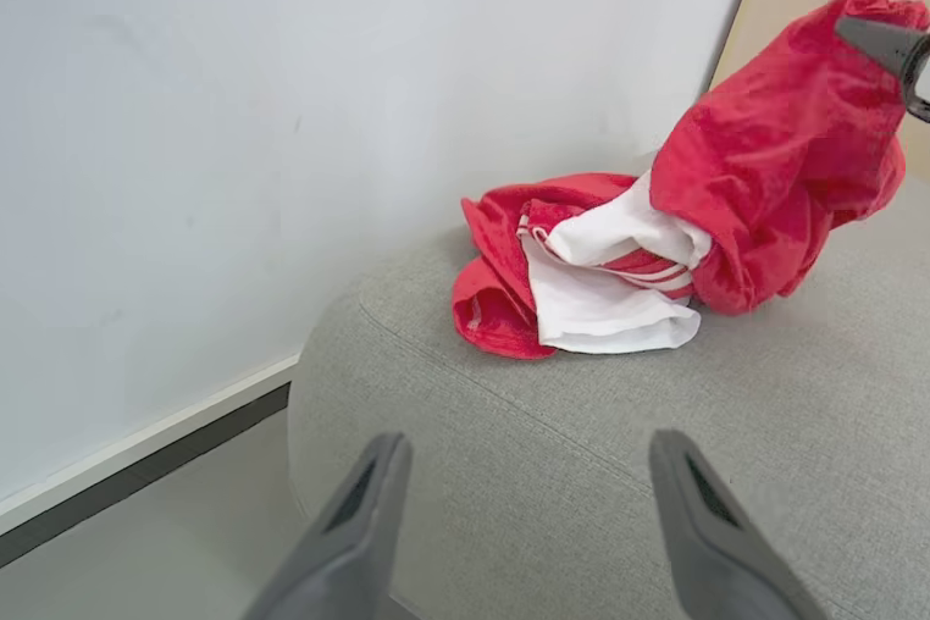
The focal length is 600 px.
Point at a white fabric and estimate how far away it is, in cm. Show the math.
Location: (609, 313)
Endpoints: (531, 284), (708, 251)
Apparent size = √((708 − 531)² + (284 − 251)²) = 180 px
Real size ≈ 12.1 cm
Distance = focal length × real size / apparent size = 600 × 12.1 / 180 = 40.3 cm
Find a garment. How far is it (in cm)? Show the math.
Location: (778, 166)
Endpoints: (467, 339), (898, 92)
Apparent size = √((898 − 467)² + (339 − 92)²) = 497 px
Real size ≈ 30.4 cm
Distance = focal length × real size / apparent size = 600 × 30.4 / 497 = 36.7 cm
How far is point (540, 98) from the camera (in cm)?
92.7
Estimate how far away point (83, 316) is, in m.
0.506
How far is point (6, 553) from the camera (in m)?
0.541
